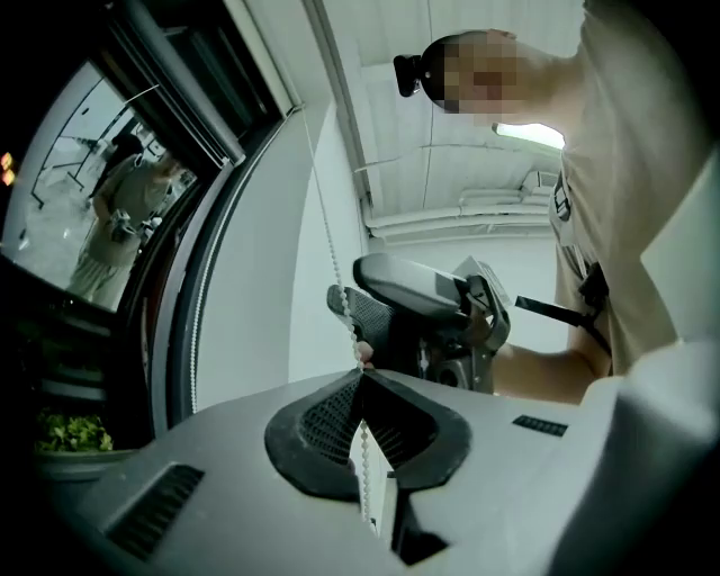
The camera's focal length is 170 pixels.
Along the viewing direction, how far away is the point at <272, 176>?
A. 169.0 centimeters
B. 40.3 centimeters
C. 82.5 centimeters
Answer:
B
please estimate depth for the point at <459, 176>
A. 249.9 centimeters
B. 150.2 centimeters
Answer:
B
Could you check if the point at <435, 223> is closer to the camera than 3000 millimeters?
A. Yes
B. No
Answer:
A
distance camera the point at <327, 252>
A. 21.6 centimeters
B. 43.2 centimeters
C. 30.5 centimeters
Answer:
B
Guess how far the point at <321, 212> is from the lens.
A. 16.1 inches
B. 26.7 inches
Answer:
A
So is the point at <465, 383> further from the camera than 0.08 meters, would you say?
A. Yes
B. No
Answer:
A
